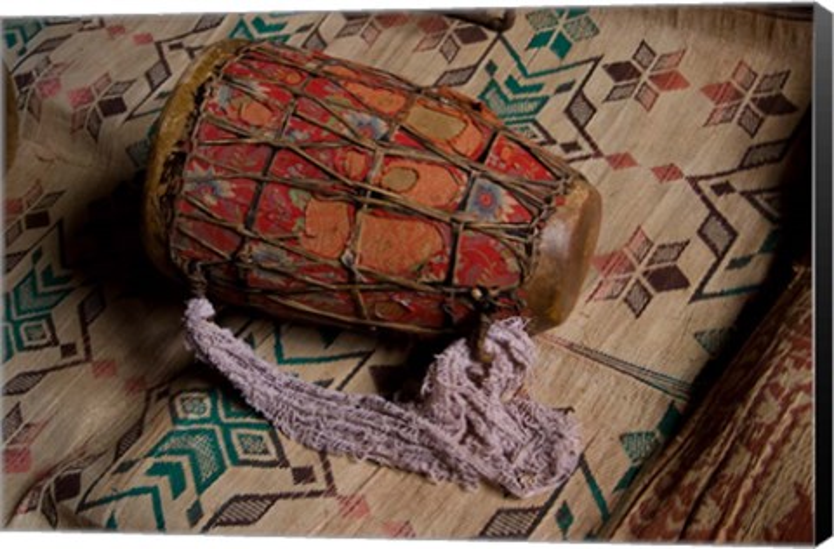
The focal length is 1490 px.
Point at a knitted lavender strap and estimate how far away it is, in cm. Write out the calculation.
Pixel: (421, 429)
Opposite edges: (188, 343), (577, 443)
Size in the image = √((577 − 188)² + (443 − 343)²) = 402 px
Real size ≈ 41.3 cm
Distance from the camera = focal length × real size ÷ size in the image = 1490 × 41.3 ÷ 402 = 153.1 cm
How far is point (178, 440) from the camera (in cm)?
159.5
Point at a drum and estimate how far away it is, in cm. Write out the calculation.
Pixel: (360, 197)
Opposite edges: (155, 148), (589, 252)
Size in the image = √((589 − 155)² + (252 − 148)²) = 446 px
Real size ≈ 42.5 cm
Distance from the camera = focal length × real size ÷ size in the image = 1490 × 42.5 ÷ 446 = 142.0 cm
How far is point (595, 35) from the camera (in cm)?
175.2
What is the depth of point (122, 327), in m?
1.703
